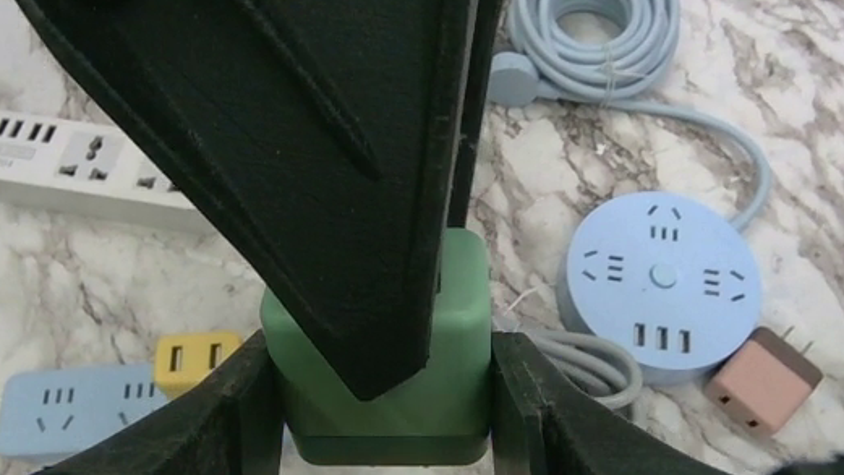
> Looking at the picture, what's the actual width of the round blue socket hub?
106 millimetres
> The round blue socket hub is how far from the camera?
385 millimetres
